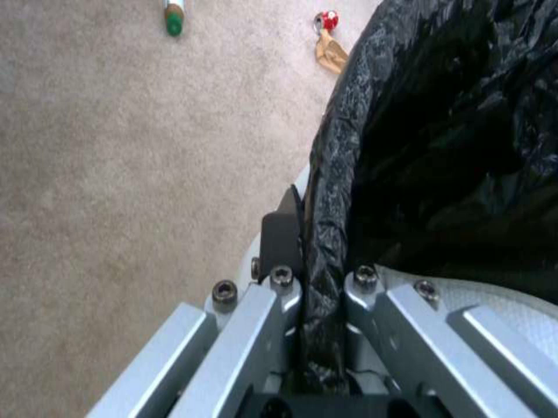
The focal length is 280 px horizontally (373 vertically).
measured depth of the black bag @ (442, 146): 7 in
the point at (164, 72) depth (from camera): 27 in
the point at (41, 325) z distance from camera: 15 in
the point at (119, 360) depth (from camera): 16 in
